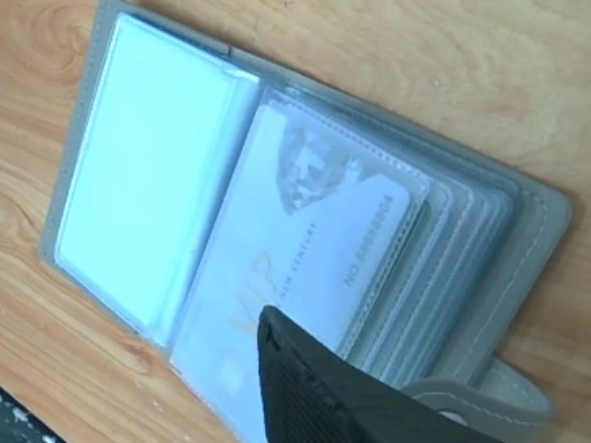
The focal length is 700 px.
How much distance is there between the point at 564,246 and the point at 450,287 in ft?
0.083

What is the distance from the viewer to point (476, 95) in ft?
0.582

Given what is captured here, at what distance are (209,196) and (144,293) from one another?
0.042 meters

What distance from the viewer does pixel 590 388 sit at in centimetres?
17.0

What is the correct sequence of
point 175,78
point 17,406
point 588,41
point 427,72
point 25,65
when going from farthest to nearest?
1. point 17,406
2. point 25,65
3. point 175,78
4. point 427,72
5. point 588,41

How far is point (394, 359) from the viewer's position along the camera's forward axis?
0.595 ft

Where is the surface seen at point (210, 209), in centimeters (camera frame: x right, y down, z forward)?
(-2.6, -0.4, 20.9)

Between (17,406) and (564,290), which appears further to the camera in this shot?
(17,406)

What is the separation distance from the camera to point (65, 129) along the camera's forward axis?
266mm

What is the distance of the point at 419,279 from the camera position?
0.575ft

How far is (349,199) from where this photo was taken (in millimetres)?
180

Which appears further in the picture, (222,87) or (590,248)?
(222,87)

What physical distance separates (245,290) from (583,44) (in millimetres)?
101

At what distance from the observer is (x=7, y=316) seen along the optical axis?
305 millimetres

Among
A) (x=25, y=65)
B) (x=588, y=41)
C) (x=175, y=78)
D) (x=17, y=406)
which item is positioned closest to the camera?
(x=588, y=41)

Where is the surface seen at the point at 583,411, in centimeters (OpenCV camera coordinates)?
(6.2, 4.2, 17.1)

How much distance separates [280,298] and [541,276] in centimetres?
6.3

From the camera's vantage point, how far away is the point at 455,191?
16.8 cm

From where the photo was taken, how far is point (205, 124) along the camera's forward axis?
8.16 inches

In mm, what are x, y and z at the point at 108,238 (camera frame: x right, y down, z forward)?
(-64, 6, 232)

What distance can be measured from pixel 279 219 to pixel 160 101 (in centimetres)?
5.7

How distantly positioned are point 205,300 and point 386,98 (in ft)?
0.255
